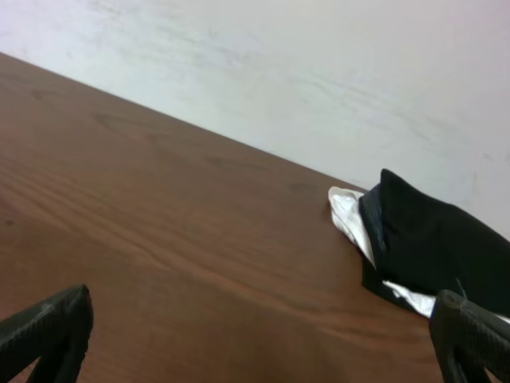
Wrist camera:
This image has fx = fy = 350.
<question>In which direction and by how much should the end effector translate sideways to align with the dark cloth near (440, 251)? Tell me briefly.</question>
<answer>Maybe 7.9 inches right.</answer>
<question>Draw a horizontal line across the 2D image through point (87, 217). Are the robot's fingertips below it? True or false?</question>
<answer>True.</answer>
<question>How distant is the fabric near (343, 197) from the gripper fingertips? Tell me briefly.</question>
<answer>Close to 17.1 inches.</answer>
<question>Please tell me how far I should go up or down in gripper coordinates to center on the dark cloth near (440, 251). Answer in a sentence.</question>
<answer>Shift 6.1 inches down.</answer>
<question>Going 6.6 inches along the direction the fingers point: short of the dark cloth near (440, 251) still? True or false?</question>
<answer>true</answer>
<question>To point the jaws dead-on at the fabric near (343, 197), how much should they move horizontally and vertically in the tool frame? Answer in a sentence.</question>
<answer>Go 4.7 inches right and 5.9 inches down.</answer>
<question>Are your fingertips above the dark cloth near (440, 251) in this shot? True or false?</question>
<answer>False.</answer>
